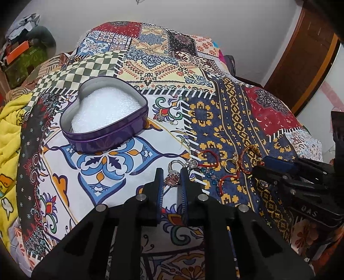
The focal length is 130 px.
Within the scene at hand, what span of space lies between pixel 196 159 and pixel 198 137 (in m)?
0.033

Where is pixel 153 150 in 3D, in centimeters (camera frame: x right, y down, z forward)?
(-2.0, 1.3, 14.3)

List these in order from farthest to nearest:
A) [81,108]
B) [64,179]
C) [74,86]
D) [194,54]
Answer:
[194,54] > [74,86] > [81,108] > [64,179]

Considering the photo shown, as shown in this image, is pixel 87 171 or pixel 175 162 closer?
pixel 87 171

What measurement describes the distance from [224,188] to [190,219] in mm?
83

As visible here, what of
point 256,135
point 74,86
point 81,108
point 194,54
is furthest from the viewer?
point 194,54

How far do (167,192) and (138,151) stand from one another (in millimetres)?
52

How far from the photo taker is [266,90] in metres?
1.624

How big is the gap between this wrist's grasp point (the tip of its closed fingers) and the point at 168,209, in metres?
0.037

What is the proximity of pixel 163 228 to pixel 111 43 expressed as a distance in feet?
2.019

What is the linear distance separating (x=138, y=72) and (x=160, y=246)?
0.237 metres

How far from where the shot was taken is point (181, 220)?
0.105 metres

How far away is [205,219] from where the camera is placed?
65mm

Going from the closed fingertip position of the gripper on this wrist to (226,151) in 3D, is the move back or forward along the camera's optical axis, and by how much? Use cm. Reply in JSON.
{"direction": "forward", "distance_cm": 3.6}

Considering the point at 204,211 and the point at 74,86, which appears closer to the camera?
the point at 204,211

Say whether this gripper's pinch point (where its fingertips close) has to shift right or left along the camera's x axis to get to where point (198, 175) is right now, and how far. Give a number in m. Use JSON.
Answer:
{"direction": "right", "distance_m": 0.029}

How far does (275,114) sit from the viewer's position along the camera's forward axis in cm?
21.0

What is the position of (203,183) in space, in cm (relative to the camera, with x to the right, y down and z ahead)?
(3.3, 4.8, 13.4)

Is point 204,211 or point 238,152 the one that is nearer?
point 204,211

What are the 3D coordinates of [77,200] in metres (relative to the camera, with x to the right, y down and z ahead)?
(-0.084, 0.054, 0.084)

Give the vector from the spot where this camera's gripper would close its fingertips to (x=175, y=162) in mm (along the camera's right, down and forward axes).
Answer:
(4, -9, 12)

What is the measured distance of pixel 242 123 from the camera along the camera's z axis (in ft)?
0.717

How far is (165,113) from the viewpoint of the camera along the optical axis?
0.184m

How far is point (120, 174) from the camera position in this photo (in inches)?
4.54

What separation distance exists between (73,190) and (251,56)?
2.080 m

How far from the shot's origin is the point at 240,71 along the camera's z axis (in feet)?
5.087

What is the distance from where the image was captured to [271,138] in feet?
0.619
